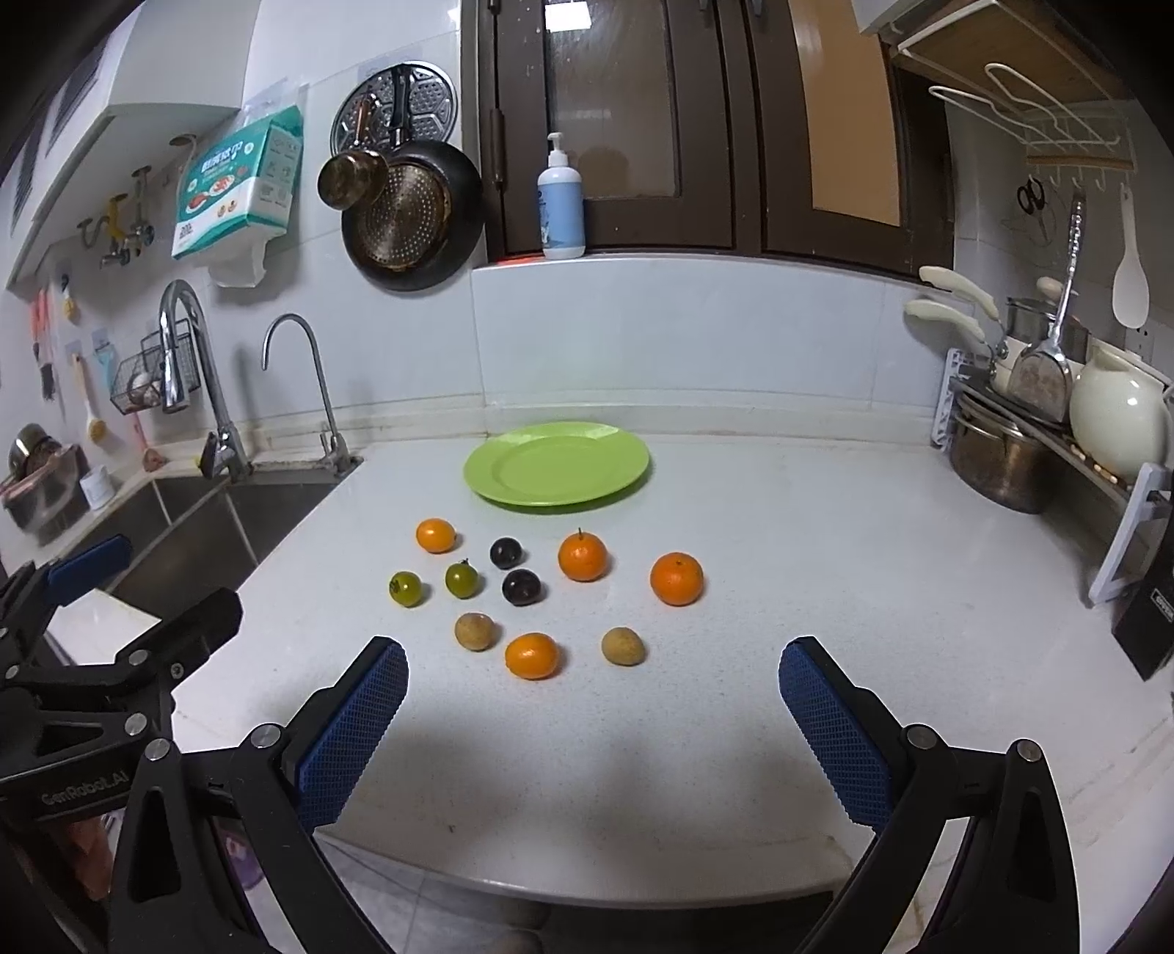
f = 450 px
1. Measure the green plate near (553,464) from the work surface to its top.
1.8 centimeters
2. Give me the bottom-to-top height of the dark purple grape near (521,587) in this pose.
2.5 centimeters
